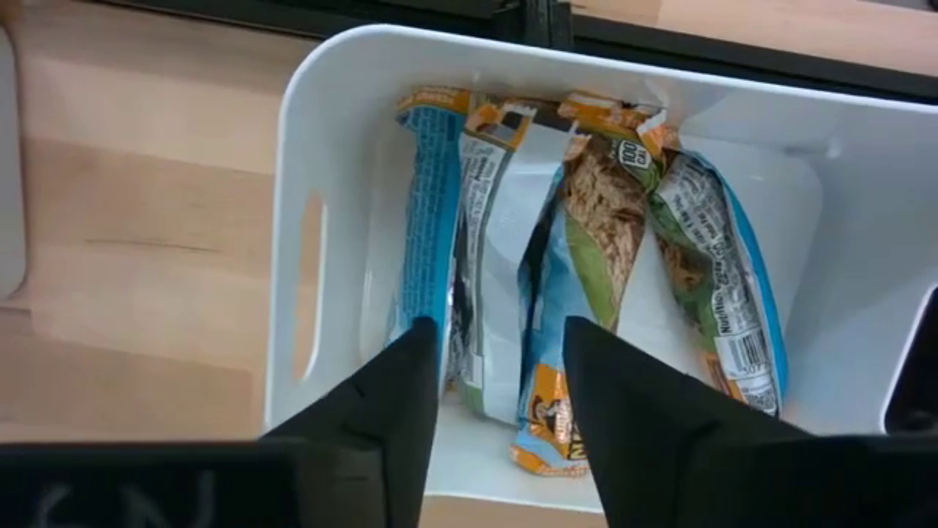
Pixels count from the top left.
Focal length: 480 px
**Question:** how far left-right is the white bin seen at column 317, row 119 relative to the hand
[inches] No need to be exact.
**Answer:** left: 2in

**Question:** What is the depth gap between the gripper fingertips and the white bin seen at column 317, row 119, along the approach direction only (inches)? No need to be exact.
**Answer:** 1in

**Question:** Per the end effector's camera, does it need to go up or down to point at the white bin seen at column 317, row 119?
**Answer:** up

